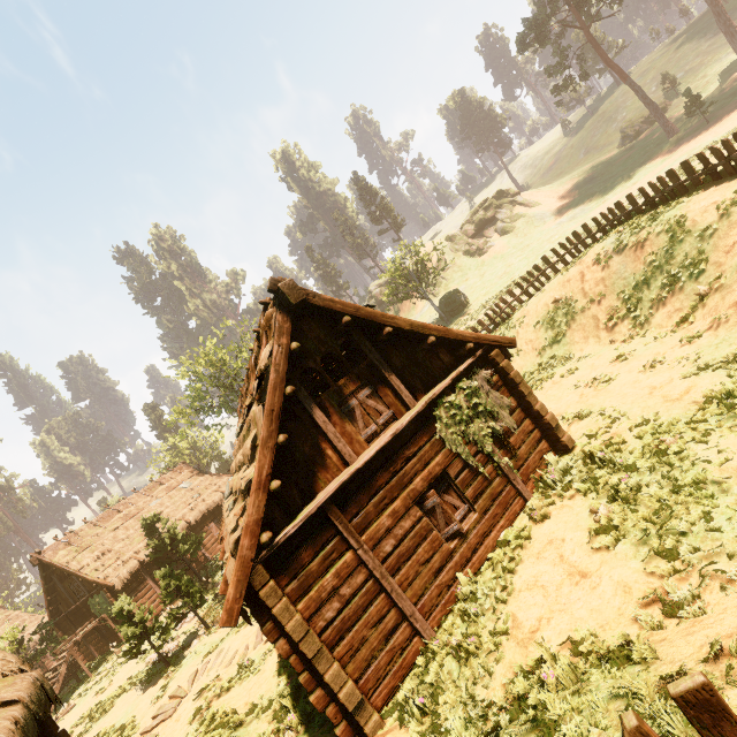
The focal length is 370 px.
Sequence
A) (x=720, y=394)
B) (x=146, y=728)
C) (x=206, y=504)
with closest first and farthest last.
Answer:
(x=720, y=394) < (x=146, y=728) < (x=206, y=504)

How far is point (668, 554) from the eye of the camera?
5.60 meters

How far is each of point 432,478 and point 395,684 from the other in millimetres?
3916

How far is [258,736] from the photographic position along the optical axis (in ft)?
26.3

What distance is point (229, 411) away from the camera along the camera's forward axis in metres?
35.0

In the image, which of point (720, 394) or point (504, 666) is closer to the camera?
point (504, 666)

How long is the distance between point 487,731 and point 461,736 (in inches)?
14.2

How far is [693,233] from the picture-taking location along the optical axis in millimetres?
12484

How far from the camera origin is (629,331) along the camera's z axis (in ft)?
46.2

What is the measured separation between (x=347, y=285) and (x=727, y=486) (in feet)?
225

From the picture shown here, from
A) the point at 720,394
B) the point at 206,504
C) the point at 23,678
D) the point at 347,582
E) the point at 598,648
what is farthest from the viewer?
the point at 206,504

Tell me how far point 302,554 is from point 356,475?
1.84m

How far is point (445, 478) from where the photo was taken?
8836 millimetres

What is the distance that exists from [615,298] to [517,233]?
37313mm

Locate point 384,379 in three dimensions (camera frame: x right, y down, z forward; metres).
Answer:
(0.39, 0.27, 9.20)

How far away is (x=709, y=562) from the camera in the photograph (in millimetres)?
5164

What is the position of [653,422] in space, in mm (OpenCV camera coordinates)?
(6713, 1261, 8680)

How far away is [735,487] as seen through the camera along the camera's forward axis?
5914 millimetres

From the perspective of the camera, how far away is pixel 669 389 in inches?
368

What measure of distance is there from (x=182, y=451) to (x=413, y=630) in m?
53.9

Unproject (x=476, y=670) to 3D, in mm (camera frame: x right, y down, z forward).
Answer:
(1815, 5095, 6211)

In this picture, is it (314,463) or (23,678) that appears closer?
(23,678)

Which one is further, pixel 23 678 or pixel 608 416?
pixel 608 416
